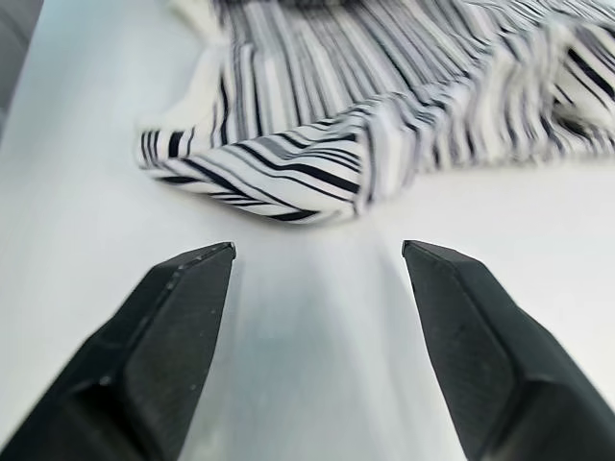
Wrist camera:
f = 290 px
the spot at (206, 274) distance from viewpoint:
3.1 in
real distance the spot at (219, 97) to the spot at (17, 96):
4.1 in
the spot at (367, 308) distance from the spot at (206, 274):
2.5 in
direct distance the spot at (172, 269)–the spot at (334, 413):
2.7 in
